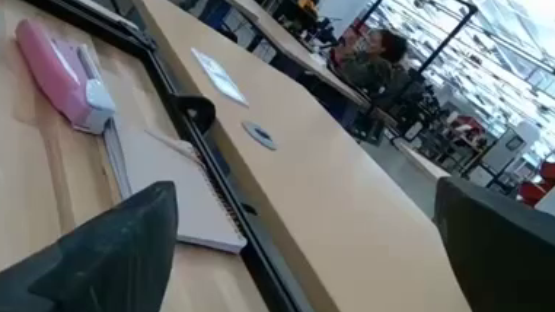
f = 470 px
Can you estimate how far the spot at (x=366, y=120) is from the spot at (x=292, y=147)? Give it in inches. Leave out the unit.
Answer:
101.0
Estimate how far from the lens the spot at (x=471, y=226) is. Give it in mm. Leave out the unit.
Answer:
93
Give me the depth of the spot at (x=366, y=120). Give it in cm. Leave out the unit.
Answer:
331.3
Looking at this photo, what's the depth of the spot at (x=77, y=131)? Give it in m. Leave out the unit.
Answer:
0.446
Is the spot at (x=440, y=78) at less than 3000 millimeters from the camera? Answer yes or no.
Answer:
No
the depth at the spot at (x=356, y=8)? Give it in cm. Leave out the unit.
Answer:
433.8
